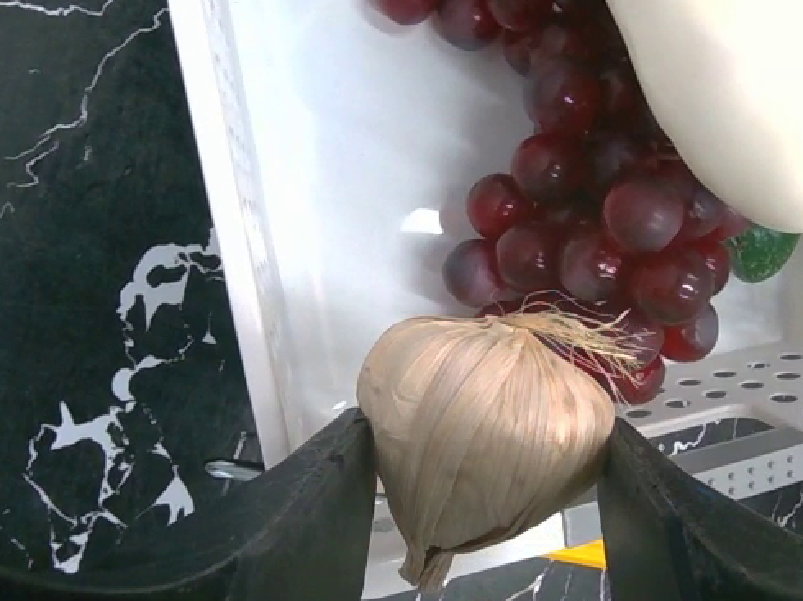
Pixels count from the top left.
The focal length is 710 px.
If you listed the objects in the order a Hebrew reader scans a line, which comes first, the garlic bulb @ (492,421) or the white radish @ (762,33)?
the white radish
After a horizontal flip (left swapped with right), which half of the image would the cucumber @ (762,249) be in, right or left?
left
Imagine a barrier running down the left edge of the frame. Which would be nearer to it sideways, the garlic bulb @ (492,421) or the cucumber @ (762,249)?
the garlic bulb
Which way should the white radish @ (762,33) be pushed to move it toward the middle of the photo, right or left?
left
Would a camera move just long enough to touch the cucumber @ (762,249) be too short to touch the white radish @ (762,33)?
no
